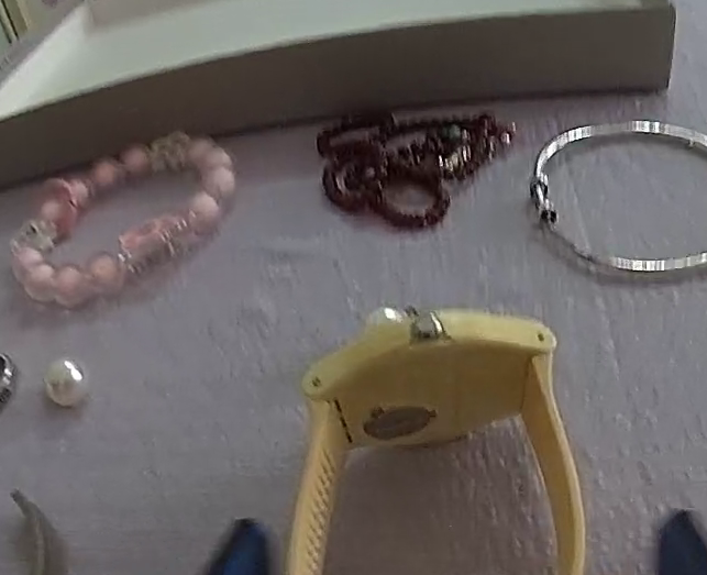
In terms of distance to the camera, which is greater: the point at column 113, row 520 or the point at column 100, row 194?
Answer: The point at column 100, row 194
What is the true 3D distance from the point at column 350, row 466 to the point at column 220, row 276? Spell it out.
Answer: Eight centimetres
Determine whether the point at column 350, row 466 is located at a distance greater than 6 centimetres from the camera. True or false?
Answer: True
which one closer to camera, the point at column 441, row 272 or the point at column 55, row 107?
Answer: The point at column 441, row 272
